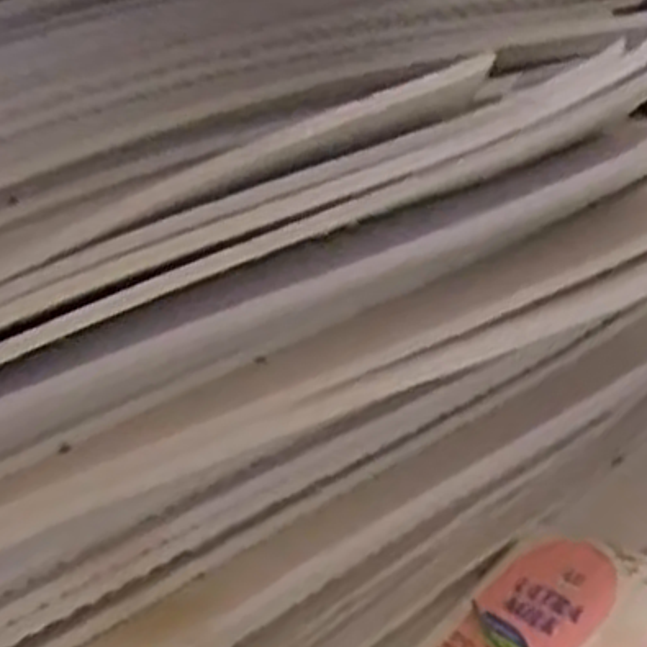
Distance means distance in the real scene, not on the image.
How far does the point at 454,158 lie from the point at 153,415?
267 millimetres

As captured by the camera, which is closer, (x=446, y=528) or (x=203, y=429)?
(x=203, y=429)

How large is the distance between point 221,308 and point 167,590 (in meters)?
0.189

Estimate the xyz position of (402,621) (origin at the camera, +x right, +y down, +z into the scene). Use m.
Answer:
(0.057, 0.215, 0.846)

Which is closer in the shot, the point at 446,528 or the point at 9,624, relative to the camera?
the point at 9,624

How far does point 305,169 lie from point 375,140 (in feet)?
0.170

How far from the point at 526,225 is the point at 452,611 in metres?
0.293

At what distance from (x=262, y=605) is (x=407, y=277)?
9.95 inches

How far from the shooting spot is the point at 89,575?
753 millimetres

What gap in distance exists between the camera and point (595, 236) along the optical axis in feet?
2.974

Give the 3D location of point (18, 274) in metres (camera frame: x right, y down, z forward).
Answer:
(-0.181, -0.029, 0.710)

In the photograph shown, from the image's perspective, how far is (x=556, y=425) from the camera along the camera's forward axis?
2.977 feet

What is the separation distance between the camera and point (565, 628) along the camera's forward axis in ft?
2.691

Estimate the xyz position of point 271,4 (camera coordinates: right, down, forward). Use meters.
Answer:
(-0.038, -0.230, 0.861)

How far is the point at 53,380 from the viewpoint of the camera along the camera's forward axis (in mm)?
738

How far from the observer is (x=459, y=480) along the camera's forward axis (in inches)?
33.51

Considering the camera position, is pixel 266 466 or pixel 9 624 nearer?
pixel 9 624

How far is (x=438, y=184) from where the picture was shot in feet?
2.649

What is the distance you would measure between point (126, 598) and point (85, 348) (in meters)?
0.166

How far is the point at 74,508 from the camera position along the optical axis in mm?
713

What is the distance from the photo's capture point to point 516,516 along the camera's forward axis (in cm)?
91.4
